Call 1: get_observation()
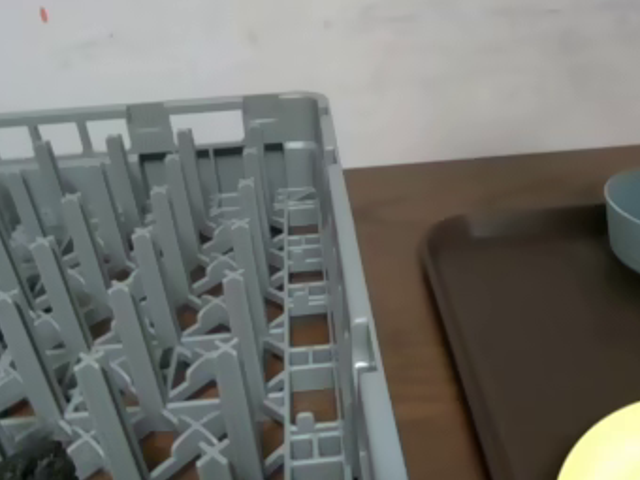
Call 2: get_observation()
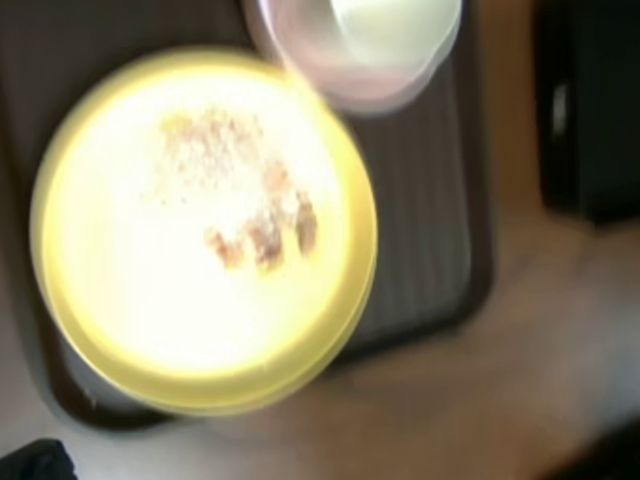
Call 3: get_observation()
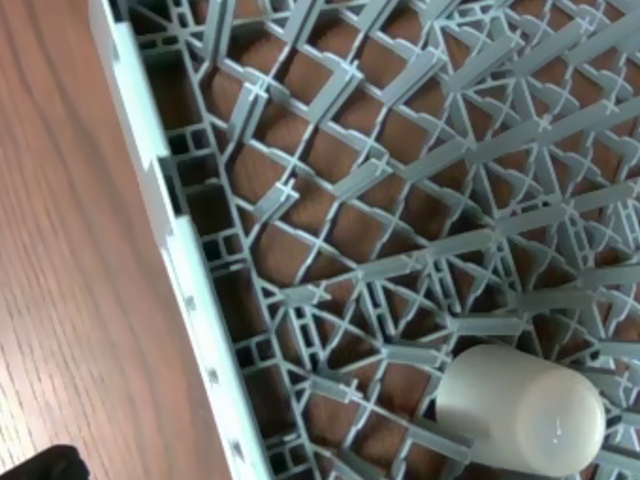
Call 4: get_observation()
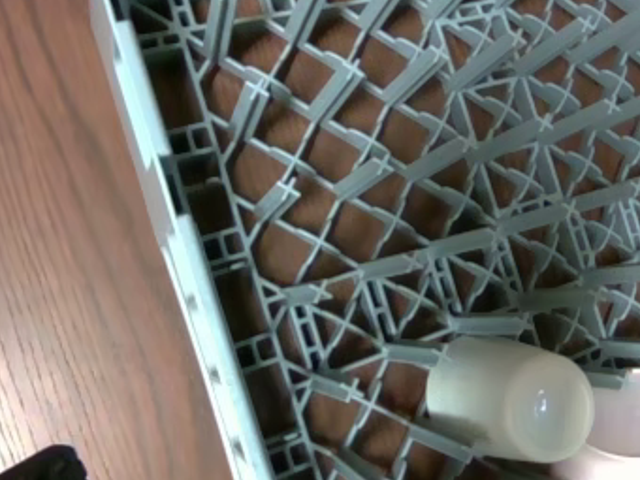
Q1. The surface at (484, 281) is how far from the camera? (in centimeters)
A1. 41.6

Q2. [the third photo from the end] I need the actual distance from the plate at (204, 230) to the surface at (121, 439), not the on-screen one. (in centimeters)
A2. 11.8

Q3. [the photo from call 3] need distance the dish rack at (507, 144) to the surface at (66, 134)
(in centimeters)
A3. 29.2

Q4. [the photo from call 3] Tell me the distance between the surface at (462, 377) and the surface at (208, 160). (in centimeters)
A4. 20.4

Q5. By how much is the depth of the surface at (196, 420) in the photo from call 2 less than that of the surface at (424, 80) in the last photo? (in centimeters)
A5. 7.4

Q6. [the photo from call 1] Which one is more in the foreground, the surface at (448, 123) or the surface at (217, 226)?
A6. surface at (217, 226)

